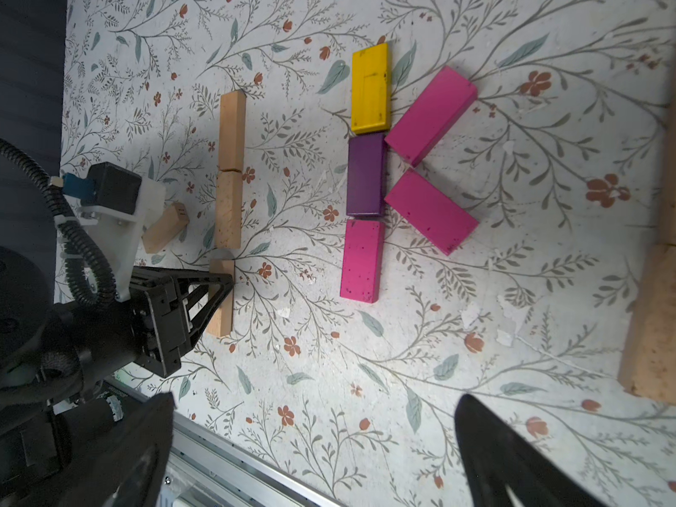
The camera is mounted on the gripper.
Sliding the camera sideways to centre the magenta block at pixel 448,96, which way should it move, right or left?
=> right
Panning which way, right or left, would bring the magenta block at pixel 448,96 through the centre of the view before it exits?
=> right
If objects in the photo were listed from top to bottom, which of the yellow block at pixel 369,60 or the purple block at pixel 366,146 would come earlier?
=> the yellow block
